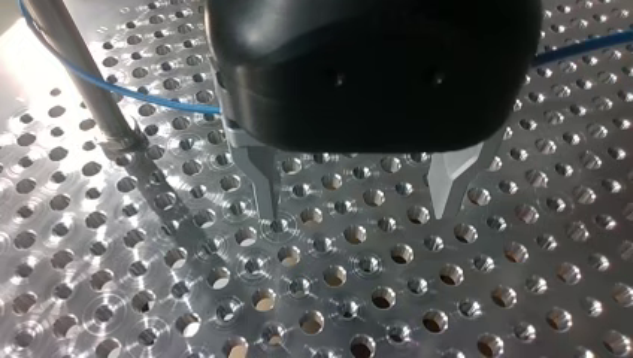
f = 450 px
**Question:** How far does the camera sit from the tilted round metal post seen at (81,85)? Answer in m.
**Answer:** Roughly 0.181 m from the viewpoint.

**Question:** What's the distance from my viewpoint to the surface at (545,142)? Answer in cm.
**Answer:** The camera is 21.2 cm from the surface at (545,142).

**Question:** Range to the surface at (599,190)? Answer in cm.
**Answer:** Somewhere near 19.6 cm.

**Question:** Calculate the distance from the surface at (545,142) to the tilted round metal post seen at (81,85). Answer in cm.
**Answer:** ~20.3 cm

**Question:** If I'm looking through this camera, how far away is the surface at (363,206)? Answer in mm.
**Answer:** About 192 mm.

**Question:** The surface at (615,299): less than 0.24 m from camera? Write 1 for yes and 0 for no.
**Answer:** 1

